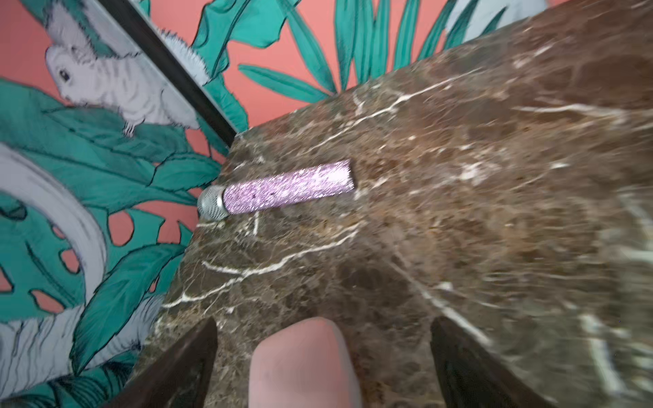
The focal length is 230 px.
1. Tell me the distance between the camera and the glittery microphone at (287,187). Use inches. Just the number.
11.2
2. Verify: the surface at (291,317) has smaller depth from the camera than the pink sleeve at (303,364). Yes or no?
no
3. Which is nearest the camera out of the surface at (258,250) and the surface at (256,334)?
surface at (256,334)
4. So which is further, the surface at (398,317) or the surface at (438,343)?
surface at (398,317)
5. Quick one: depth of the surface at (486,80) (inches)? Just the number.
11.6
